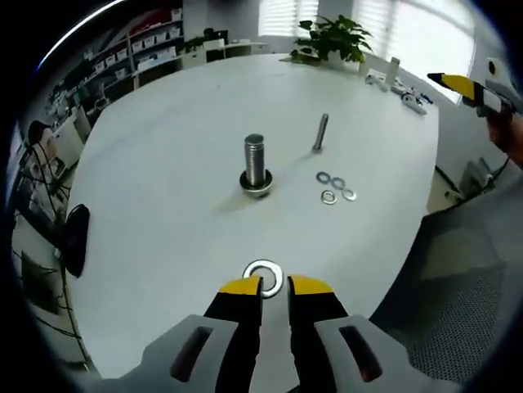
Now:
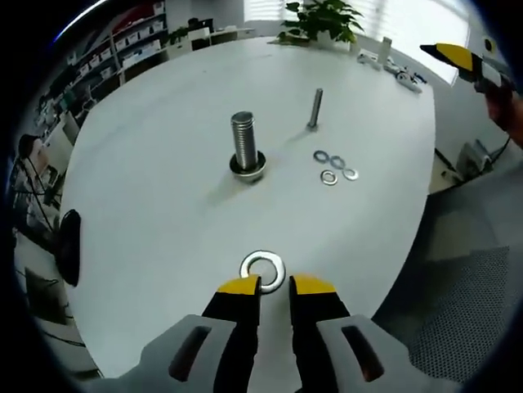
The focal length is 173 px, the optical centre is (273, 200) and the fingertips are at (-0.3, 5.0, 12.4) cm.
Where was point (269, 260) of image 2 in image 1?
[269, 268]
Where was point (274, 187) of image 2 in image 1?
[280, 204]
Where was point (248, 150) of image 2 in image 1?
[257, 168]
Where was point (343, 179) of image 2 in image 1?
[342, 199]
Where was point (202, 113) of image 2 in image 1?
[214, 127]
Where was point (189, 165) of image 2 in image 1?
[201, 177]
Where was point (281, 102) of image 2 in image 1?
[289, 123]
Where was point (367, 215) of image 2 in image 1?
[363, 234]
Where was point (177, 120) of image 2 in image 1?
[190, 132]
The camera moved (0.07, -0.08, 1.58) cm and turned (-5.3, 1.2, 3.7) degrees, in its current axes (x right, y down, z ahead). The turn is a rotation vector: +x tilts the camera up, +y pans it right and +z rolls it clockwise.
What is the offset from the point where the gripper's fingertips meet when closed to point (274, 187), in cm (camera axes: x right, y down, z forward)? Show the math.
In image 1: (280, 204)
Lens distortion: small
Without the rotation = (280, 204) rotated by (5.3, -1.2, -3.7) degrees = (276, 188)
Shift in x = 276 - 274 = 2 px, too small to triangulate
Depth by eye ≈ 17.1 cm
Right of the camera = (x - centre x) * depth / focal length = (274 - 273) * 17.1 / 173 = 0.1 cm
Down from the camera = (y - centre y) * depth / focal length = (187 - 200) * 17.1 / 173 = -1.3 cm
From the fingertips = (right, down, depth) - fingertips = (0.1, -1.3, 17.1) - (-0.3, 5.0, 12.4) = (0.4, -6.3, 4.7) cm
If I closed now, would that point be between the fingertips? no
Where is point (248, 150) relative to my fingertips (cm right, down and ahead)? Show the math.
In image 1: (257, 168)
Lens distortion: small
Without the rotation = (257, 168) rotated by (5.3, -1.2, -3.7) degrees = (250, 152)
Shift in x = 250 - 248 = 2 px, too small to triangulate
Depth by eye ≈ 14.4 cm
Right of the camera = (x - centre x) * depth / focal length = (248 - 273) * 14.4 / 173 = -2.1 cm
Down from the camera = (y - centre y) * depth / focal length = (150 - 200) * 14.4 / 173 = -4.2 cm
From the fingertips = (right, down, depth) - fingertips = (-2.1, -4.2, 14.4) - (-0.3, 5.0, 12.4) = (-1.8, -9.2, 2.0) cm
If I closed now, would that point be between the fingertips? no
